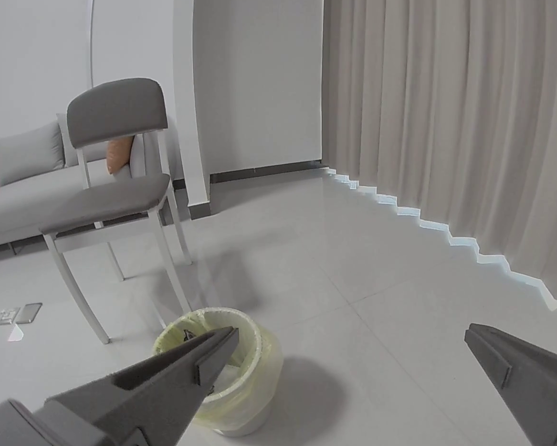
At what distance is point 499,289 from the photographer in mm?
700

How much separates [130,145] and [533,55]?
1985 mm

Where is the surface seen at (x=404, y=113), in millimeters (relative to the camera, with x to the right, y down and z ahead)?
(739, -675, 1285)

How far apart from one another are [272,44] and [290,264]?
193.5 cm

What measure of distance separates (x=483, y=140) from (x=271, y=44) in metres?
1.927

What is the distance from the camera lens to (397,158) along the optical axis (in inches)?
56.09

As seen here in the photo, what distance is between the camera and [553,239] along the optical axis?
0.539 meters

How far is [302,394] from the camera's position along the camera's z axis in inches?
22.47

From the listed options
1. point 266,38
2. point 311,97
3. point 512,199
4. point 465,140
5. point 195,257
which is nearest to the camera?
point 512,199

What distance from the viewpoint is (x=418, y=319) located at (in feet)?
2.288

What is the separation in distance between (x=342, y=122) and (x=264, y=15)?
1.204 meters

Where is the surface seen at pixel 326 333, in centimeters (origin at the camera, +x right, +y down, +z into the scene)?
(13.6, 34.8, 73.7)

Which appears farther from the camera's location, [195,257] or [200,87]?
[200,87]

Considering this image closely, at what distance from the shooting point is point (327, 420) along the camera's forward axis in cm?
49.6

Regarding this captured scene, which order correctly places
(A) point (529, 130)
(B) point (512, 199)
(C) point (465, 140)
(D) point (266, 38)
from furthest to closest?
(D) point (266, 38), (C) point (465, 140), (B) point (512, 199), (A) point (529, 130)

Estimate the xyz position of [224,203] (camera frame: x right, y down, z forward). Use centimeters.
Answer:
(-39.7, -13.7, 185.4)

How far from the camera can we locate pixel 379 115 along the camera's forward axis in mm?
1500

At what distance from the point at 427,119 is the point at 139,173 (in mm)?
1649

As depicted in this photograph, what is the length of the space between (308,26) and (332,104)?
0.805 metres

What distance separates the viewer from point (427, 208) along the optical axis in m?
1.197

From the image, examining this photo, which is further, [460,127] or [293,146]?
[293,146]

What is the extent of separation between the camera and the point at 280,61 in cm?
200.0

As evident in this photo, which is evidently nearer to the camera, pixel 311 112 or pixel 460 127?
pixel 460 127
